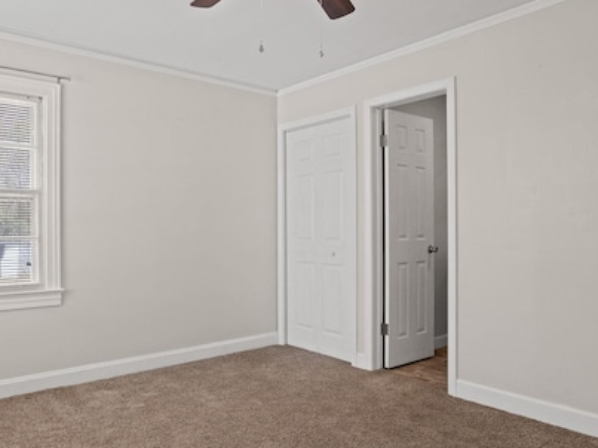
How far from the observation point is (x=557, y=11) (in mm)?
3126

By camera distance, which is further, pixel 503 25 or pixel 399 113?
pixel 399 113

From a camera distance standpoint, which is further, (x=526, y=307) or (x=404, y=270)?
(x=404, y=270)

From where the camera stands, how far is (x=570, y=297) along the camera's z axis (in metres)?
3.06

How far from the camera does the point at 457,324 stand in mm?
3579

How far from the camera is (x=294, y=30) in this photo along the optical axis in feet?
11.5

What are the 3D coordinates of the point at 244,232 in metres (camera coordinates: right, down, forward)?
(-0.52, 0.08, 4.76)

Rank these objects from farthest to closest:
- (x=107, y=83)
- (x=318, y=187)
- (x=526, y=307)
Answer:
(x=318, y=187) > (x=107, y=83) > (x=526, y=307)

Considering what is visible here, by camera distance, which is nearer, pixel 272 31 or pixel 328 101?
pixel 272 31

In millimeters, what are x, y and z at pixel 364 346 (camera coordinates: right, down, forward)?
(526, 1004, 4244)

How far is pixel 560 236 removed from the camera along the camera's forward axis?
312 cm

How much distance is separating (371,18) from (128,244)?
2417 mm

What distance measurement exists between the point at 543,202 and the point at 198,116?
109 inches

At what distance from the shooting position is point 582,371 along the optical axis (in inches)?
118

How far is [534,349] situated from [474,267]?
615mm

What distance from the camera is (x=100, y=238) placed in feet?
12.5

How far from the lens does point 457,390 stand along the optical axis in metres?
3.55

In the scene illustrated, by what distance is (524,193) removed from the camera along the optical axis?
328 cm

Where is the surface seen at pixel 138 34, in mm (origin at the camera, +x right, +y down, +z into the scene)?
(-1122, -1320, 3518)

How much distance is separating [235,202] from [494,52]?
2411mm

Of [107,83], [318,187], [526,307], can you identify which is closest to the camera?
[526,307]

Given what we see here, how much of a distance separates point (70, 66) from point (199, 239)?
1.71 metres

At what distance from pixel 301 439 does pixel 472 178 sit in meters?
2.01
